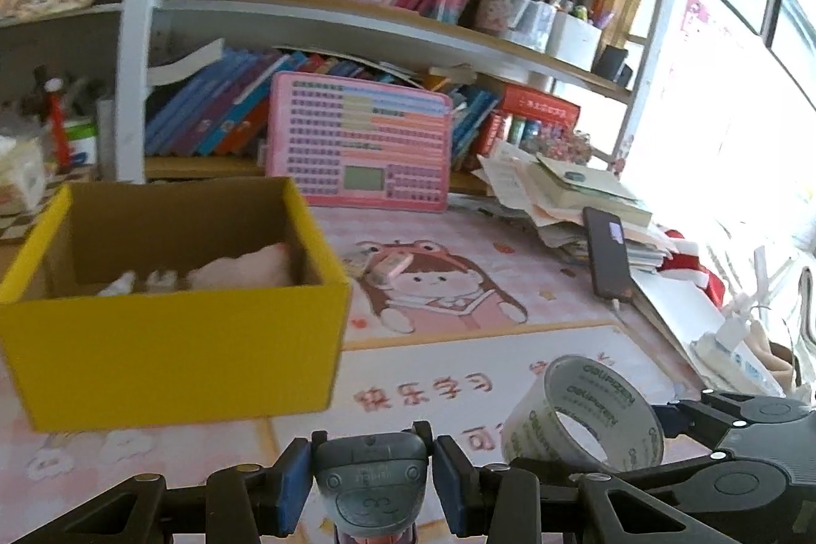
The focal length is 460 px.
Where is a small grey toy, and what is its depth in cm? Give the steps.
Position in the image: (371, 480)
Opposite edges: (322, 499), (426, 485)
Size in pixels = sqrt((426 - 322)^2 + (499 - 485)^2) = 105 px
Physical size: about 3.1 cm
Depth = focal length * physical size / size in pixels = 460 * 3.1 / 105 = 13.6 cm
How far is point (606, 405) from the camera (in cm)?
24.9
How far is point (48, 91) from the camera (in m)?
0.48
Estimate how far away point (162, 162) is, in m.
0.65
